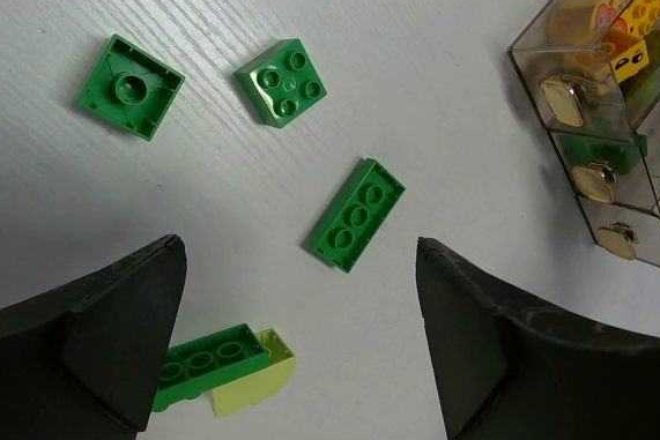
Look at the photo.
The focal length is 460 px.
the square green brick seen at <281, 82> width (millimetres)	35
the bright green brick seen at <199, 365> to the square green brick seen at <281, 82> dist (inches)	6
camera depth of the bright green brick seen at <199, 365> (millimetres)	242
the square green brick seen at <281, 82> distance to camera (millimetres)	217
